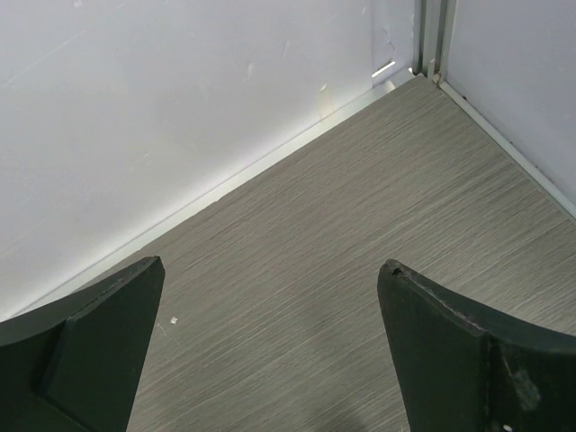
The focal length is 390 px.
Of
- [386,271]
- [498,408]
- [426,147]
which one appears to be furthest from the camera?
[426,147]

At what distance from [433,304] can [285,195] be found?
0.358 meters

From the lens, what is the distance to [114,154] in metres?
0.383

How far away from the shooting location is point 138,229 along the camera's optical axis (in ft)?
1.593

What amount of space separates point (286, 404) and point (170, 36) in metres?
0.344

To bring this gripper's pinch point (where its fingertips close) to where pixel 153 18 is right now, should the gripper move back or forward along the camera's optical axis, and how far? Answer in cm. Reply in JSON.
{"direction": "forward", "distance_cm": 15.0}

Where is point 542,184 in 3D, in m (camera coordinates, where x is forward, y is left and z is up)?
(0.387, -0.249, 0.031)

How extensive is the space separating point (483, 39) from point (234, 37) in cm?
24.6

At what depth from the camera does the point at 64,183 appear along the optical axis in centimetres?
38.2

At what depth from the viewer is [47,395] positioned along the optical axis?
7.4cm

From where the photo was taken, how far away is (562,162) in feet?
1.259

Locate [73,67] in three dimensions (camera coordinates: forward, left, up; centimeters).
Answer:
(29.8, 16.8, 11.7)

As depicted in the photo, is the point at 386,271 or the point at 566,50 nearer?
the point at 386,271

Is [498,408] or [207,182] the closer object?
[498,408]

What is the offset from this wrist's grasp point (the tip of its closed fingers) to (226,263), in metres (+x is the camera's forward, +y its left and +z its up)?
(0.290, 0.062, -0.034)

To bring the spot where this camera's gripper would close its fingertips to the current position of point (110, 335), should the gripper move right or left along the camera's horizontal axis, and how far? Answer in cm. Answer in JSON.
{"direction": "left", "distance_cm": 3.9}

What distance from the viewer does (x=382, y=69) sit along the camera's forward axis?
1.542 ft

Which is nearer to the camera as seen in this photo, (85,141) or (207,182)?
(85,141)

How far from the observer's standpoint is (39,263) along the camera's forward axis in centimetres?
45.6

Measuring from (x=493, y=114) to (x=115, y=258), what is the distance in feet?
1.561

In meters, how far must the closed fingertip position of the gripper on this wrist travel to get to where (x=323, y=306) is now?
0.258

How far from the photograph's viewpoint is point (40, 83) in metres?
0.296

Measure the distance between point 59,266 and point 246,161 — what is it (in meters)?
0.271

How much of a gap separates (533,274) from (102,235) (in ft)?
1.525

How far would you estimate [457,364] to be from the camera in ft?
0.282

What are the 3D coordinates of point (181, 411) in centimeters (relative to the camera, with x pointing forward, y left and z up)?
(39.0, 10.9, -20.1)

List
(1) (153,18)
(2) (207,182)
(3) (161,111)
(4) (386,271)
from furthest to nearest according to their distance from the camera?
(2) (207,182) → (3) (161,111) → (1) (153,18) → (4) (386,271)
